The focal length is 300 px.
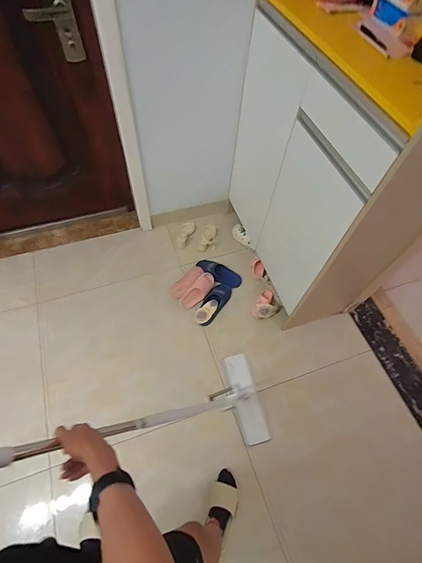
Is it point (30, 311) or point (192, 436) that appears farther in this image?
point (30, 311)

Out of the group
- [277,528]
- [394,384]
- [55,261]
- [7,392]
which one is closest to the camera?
[277,528]

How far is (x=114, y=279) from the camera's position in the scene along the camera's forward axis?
1706 mm

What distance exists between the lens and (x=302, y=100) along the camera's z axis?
3.534 feet

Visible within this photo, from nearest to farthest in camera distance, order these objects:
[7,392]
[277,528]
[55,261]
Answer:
1. [277,528]
2. [7,392]
3. [55,261]

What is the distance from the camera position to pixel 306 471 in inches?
49.67

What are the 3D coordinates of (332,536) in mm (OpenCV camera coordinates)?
(458, 963, 1145)

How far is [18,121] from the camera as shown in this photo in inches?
56.70

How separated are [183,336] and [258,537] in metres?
0.861

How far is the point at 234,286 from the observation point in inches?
66.14

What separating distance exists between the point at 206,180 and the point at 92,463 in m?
1.575

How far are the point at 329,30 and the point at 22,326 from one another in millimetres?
1756

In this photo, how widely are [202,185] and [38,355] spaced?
1261mm

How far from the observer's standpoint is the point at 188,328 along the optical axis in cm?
156.6

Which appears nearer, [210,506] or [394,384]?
[210,506]

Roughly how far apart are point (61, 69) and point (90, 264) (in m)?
0.913

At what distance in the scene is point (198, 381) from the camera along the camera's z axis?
56.93 inches

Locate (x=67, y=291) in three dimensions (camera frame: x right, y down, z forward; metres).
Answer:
(-0.779, 0.055, 1.641)

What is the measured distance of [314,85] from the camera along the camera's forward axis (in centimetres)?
103.0

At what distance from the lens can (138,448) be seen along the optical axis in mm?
1354

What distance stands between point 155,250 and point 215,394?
0.930 m

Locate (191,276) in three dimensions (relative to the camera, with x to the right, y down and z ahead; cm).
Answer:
(-10.7, -2.5, 163.0)

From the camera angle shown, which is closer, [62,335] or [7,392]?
[7,392]
